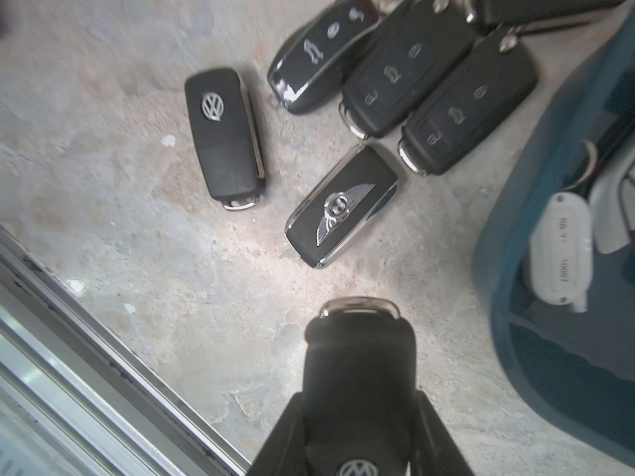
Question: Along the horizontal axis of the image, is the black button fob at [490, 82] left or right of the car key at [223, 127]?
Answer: right

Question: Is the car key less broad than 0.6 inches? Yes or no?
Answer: no

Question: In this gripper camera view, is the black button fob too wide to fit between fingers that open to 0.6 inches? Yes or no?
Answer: yes

